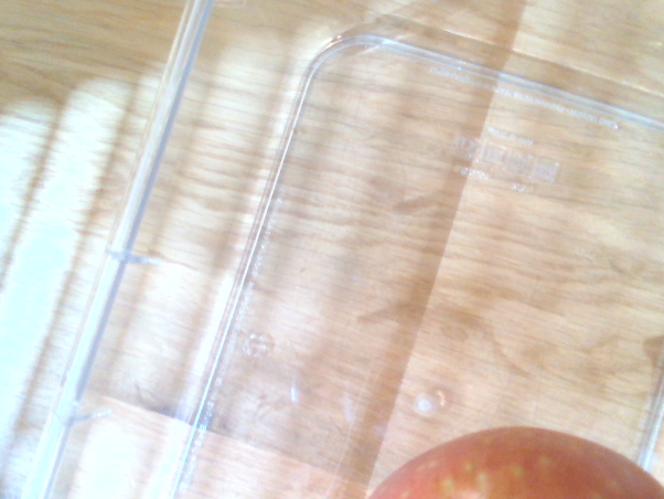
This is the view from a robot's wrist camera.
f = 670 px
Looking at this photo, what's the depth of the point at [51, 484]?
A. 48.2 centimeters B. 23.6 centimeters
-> B
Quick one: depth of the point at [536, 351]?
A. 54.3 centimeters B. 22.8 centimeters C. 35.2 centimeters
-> B
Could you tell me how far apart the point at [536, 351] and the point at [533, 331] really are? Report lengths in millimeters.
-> 7 millimeters
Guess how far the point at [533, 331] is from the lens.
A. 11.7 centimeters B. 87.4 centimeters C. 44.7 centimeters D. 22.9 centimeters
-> D
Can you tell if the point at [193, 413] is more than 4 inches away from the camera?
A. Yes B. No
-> A
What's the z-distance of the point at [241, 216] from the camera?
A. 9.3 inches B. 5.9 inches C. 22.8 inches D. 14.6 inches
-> A
